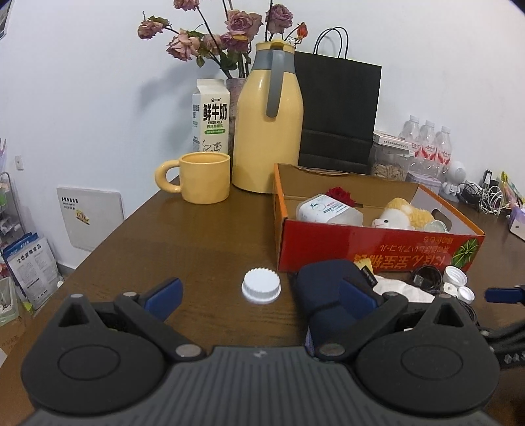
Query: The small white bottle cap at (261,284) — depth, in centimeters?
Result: 24.0 centimeters
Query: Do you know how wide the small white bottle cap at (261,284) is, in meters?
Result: 0.039 meters
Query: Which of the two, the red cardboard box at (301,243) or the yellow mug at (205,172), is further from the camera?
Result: the yellow mug
